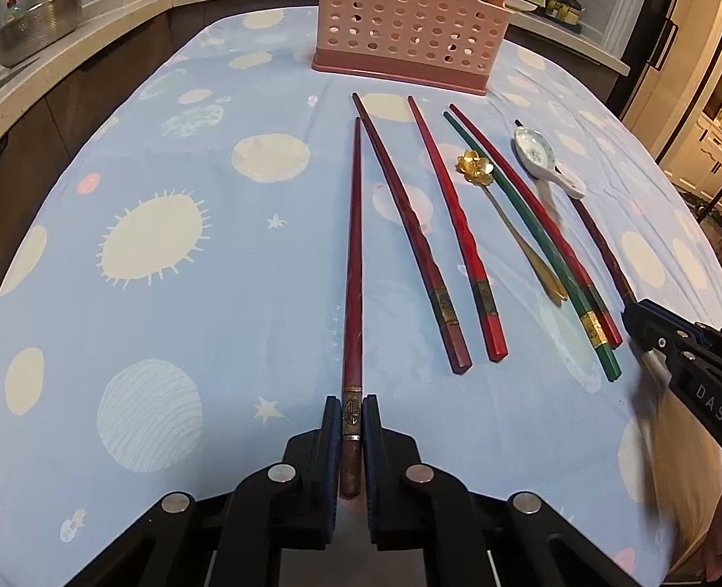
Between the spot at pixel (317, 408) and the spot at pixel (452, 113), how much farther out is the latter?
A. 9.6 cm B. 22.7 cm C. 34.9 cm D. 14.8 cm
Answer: D.
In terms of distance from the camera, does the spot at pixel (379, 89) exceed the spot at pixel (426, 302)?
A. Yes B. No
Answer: A.
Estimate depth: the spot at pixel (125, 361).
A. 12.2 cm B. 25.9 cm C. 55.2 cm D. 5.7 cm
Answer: A.
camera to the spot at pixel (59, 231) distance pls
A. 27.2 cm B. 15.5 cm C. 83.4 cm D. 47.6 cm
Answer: B.
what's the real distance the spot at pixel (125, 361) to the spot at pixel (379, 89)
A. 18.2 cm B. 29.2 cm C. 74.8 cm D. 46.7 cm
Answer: B.
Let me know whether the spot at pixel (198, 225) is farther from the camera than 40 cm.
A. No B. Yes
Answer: A.
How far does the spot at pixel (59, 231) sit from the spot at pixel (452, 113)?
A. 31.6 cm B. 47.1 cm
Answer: A.
